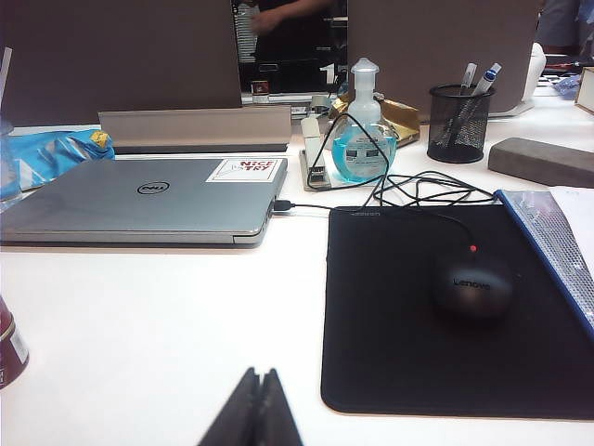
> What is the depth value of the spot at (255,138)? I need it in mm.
~790 mm.
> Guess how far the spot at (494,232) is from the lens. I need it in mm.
~439 mm.
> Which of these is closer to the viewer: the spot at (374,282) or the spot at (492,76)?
The spot at (374,282).
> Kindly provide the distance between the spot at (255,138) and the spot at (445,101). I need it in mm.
~345 mm.
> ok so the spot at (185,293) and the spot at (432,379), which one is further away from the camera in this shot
The spot at (185,293).
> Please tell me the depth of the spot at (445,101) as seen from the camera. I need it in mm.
~609 mm.
